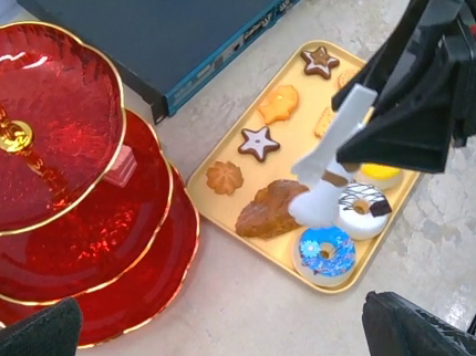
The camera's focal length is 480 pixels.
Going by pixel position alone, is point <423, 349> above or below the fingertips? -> below
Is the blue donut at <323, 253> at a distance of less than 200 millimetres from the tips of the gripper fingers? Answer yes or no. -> no
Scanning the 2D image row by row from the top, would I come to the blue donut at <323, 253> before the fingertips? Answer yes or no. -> yes
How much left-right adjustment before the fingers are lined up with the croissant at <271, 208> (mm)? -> right: 27
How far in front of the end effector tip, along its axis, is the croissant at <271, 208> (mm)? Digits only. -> 290
